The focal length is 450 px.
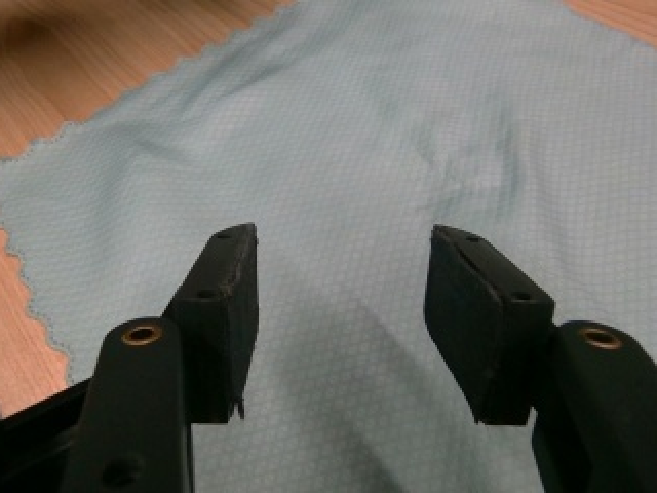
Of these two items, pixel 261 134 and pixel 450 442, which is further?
pixel 261 134

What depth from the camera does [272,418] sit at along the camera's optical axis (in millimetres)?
112

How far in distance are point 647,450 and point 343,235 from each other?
0.328ft

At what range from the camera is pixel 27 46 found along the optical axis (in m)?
0.20

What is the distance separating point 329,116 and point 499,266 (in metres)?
0.11

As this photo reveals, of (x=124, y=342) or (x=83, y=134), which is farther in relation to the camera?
(x=83, y=134)

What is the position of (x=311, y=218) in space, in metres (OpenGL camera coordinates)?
(-0.006, 0.009, -0.145)

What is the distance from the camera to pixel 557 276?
0.429 feet

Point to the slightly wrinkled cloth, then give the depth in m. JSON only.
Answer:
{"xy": [387, 132], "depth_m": 0.167}

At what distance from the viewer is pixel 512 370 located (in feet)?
0.24

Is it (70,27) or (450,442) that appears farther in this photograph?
(70,27)

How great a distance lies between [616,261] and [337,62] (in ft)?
0.42

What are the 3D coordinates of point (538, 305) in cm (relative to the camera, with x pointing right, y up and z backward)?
(3.3, -0.9, -7.1)

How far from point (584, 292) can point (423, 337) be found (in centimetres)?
4.8

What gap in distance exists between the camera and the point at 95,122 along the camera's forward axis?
0.569 ft

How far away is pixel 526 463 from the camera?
0.10 metres

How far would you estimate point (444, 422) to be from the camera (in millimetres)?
110

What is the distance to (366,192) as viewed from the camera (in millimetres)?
151
